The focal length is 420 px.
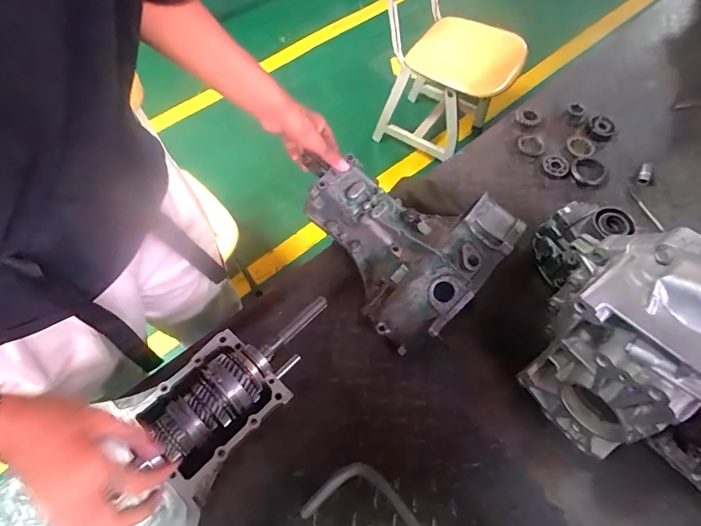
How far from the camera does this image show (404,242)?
658mm

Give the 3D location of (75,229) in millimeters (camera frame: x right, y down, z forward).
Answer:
(-277, -34, 418)

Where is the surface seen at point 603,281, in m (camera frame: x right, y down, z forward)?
(0.271, 0.020, 0.446)

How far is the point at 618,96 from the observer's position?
1.13 m

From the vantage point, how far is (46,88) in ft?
0.90

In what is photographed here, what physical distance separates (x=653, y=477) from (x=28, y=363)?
33.82 inches

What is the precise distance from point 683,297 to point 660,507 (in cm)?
36.6

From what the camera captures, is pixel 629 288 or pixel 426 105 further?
pixel 426 105

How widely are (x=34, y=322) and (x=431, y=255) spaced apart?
0.52 m

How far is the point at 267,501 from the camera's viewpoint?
0.58 meters

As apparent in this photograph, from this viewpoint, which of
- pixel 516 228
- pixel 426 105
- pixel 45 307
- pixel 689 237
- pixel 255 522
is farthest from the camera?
pixel 426 105

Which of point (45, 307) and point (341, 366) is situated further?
point (341, 366)

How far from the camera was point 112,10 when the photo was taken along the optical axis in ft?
1.02

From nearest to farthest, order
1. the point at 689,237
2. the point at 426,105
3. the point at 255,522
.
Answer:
1. the point at 689,237
2. the point at 255,522
3. the point at 426,105

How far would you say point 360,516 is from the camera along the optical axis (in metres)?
0.59

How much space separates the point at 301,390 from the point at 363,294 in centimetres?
18.8

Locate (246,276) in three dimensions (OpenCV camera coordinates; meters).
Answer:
(-0.349, 0.044, 1.399)

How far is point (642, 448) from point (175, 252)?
30.20 inches

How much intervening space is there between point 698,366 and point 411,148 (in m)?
1.58

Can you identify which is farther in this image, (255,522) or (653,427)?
(255,522)

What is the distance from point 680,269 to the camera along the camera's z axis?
416 millimetres

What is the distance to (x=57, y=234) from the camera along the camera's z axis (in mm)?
405

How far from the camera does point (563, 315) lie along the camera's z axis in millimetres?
601
